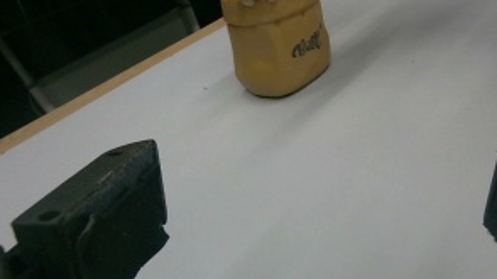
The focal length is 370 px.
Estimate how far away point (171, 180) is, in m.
0.250
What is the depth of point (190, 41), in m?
0.518
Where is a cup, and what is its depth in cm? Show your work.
Location: (279, 43)
Opposite edges: (231, 39), (324, 22)
Size in the image = √((324 - 231)² + (39 - 22)²) = 95 px
Physical size ≈ 7.5 cm
Depth = focal length × physical size / size in the image = 370 × 7.5 / 95 = 29.2 cm
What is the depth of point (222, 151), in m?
0.262
